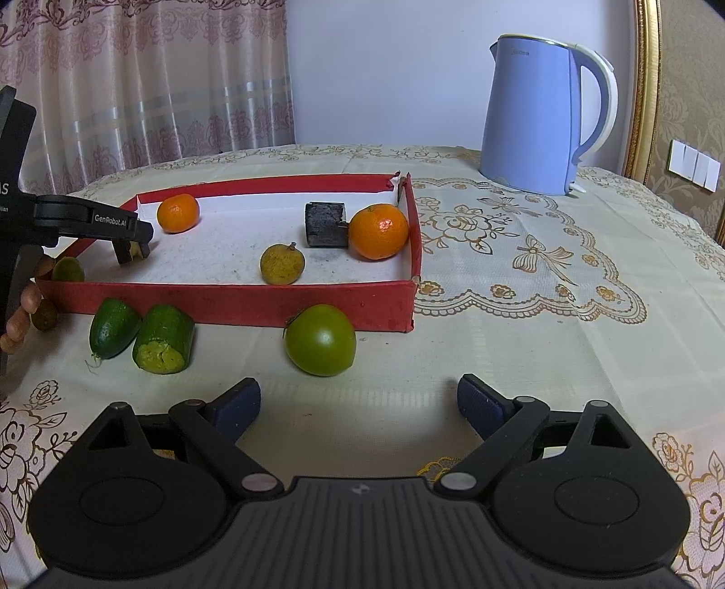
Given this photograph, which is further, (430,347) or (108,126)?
(108,126)

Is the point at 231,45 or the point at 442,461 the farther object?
the point at 231,45

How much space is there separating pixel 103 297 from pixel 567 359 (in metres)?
0.304

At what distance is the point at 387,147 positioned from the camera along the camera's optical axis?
60.2 centimetres

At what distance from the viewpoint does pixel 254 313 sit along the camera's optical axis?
18.9 centimetres

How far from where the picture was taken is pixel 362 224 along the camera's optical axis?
240 millimetres

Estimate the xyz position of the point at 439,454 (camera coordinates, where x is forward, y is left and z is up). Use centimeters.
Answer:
(13.3, -3.5, -6.6)

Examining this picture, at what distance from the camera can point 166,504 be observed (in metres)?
0.044

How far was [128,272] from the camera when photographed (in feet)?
0.836

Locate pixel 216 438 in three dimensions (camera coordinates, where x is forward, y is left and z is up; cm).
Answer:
(7.0, 3.3, -3.2)

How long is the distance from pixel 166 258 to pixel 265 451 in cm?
21.7

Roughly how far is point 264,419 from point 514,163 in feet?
1.472

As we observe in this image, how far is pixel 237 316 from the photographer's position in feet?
0.627

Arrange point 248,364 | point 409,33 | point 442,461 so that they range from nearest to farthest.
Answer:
1. point 442,461
2. point 248,364
3. point 409,33

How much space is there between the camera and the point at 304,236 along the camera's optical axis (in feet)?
0.958

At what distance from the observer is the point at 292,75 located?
1138 millimetres

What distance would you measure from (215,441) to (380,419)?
0.093 m

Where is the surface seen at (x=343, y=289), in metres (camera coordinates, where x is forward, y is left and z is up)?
(0.175, 0.008, 0.006)

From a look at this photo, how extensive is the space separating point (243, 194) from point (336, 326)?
9.72 inches

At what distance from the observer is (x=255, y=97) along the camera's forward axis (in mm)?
1119

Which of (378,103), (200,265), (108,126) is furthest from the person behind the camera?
(378,103)

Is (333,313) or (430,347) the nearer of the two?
(333,313)

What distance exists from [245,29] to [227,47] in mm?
102
